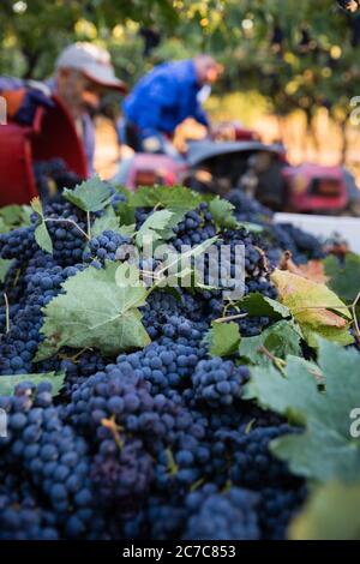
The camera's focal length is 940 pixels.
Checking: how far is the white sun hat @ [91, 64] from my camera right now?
~3.69 metres

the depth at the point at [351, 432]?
~1.59 metres

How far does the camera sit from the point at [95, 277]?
~1.80 metres

